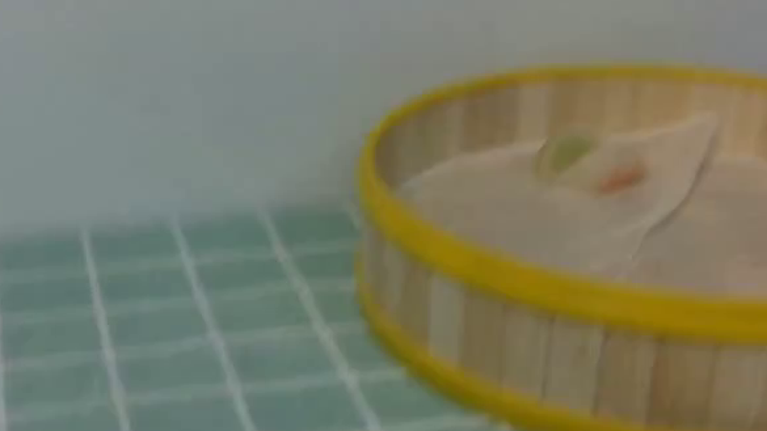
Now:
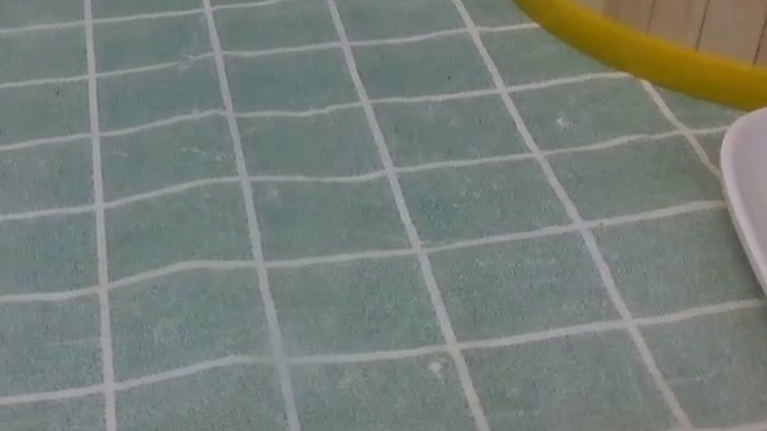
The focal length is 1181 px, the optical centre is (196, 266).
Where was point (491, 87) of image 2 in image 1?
[367, 429]
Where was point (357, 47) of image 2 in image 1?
[246, 391]
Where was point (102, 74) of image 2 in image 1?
[11, 417]
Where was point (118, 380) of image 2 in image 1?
out of view
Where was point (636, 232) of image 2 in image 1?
out of view
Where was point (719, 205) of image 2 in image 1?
out of view
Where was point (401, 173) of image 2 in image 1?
out of view
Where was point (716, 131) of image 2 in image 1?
out of view
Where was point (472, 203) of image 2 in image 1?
out of view
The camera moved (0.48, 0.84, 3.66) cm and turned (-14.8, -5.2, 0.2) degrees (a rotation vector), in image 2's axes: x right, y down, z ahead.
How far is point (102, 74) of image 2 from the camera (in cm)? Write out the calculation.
Match in image 1: (11, 417)
Lens distortion: small
Without the rotation = (11, 417) rotated by (14.8, 5.2, -0.2) degrees = (120, 110)
Shift in y = 110 - 74 = 36 px
Pixels from centre = 110 - 266 = -156 px
Depth = (focal length * move down - pixels from centre * move ahead) / shift = (1181 * 0.84 - (-156) * 3.66) / 36 = (992.04 - (-570.96)) / 36 = 1563 / 36 = 43.4 cm
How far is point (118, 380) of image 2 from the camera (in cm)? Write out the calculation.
Match in image 1: out of view, so can't triangulate
Depth ≈ 31.3 cm
